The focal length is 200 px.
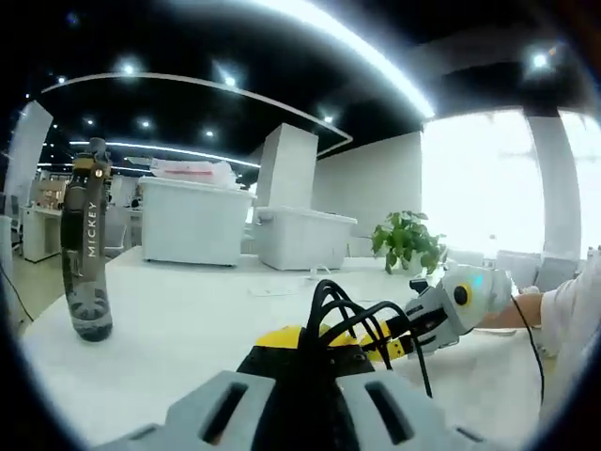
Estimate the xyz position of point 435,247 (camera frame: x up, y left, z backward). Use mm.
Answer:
(-94, -637, -838)

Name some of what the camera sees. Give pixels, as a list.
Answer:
- water bottle (87, 246)

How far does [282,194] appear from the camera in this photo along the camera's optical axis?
3.010 m

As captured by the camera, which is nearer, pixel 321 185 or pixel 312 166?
pixel 312 166

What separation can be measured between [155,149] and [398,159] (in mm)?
5523

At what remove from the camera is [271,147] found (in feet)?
10.385

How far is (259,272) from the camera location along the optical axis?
0.667m

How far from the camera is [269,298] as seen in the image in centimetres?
43.5

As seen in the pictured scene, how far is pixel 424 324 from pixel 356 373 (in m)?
0.197

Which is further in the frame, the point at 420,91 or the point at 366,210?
the point at 366,210

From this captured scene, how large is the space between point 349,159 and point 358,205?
1.039 metres

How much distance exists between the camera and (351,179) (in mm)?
3651

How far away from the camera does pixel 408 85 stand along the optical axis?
4.948 ft

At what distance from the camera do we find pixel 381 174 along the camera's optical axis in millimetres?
3070

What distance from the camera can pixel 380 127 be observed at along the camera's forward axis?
294.5 centimetres

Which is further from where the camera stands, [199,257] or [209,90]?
[209,90]

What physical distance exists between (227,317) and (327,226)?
58.4 centimetres

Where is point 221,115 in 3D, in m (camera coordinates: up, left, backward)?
(2.106, 1.603, -2.989)
